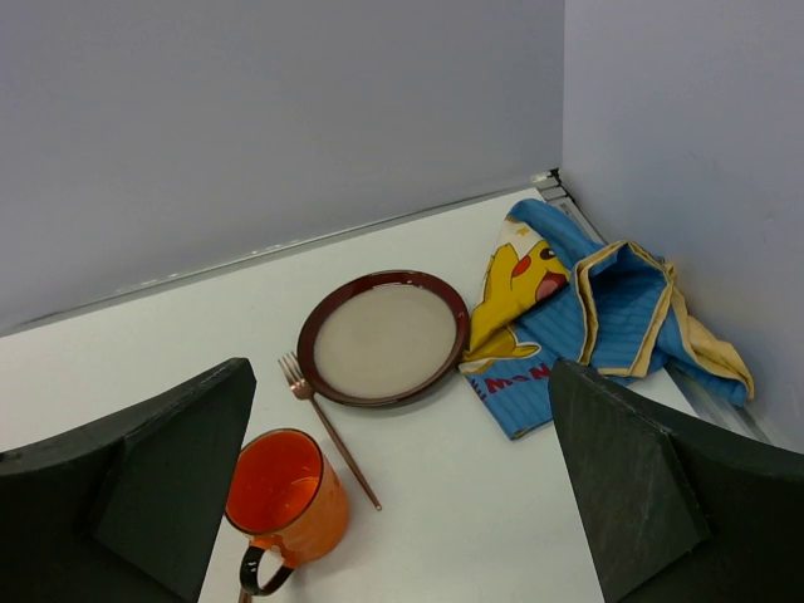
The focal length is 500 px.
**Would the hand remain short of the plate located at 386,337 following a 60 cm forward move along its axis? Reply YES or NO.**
NO

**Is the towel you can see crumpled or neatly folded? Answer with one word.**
Crumpled

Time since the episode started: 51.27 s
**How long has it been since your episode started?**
It has been 51.27 s since the episode started.

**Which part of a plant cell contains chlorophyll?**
The chloroplasts

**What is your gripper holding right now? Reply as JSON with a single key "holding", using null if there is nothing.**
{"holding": null}

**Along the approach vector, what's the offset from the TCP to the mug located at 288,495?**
around 8.1 cm

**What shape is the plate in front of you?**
The plate is round.

